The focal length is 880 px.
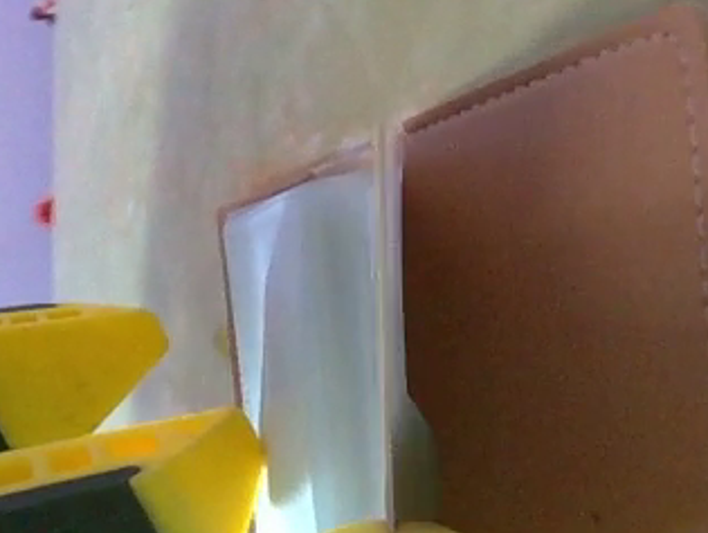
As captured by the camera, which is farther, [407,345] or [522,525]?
[407,345]

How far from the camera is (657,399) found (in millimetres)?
92

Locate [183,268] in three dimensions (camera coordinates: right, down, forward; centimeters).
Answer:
(-5.7, 0.1, 29.7)

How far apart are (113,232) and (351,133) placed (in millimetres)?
272

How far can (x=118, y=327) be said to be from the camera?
0.276 meters

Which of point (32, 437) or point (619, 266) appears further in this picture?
point (32, 437)

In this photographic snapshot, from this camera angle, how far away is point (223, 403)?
0.839 feet

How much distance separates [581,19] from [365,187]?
51 mm

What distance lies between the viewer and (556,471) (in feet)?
0.352

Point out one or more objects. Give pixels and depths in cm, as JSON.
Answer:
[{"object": "cover", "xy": [574, 336], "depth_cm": 10.4}]

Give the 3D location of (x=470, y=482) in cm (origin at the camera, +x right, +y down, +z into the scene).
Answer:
(1.7, 3.0, 12.5)

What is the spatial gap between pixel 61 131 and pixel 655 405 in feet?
1.896

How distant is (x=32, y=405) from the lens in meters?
0.269

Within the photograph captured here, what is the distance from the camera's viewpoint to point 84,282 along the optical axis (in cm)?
50.4

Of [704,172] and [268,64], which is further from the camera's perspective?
[268,64]

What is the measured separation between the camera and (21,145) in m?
0.732

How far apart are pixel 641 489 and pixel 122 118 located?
0.351m

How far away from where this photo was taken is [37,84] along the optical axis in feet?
2.424
